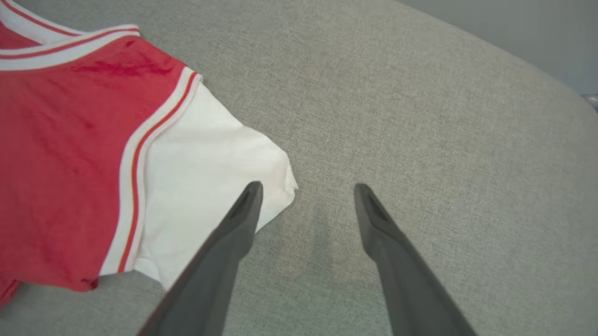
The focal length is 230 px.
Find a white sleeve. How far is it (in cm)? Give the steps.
Position in the image: (210, 154)
Edges: (139, 271), (255, 130)
Size in pixels = √((255 − 139)² + (271 − 130)²) = 183 px
Actual size ≈ 13.2 cm
Distance = focal length × actual size / size in pixels = 230 × 13.2 / 183 = 16.6 cm
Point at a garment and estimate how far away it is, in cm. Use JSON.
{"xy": [133, 162], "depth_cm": 16.8}
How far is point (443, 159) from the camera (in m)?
0.198
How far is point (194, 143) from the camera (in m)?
0.175
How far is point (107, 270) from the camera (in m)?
0.156
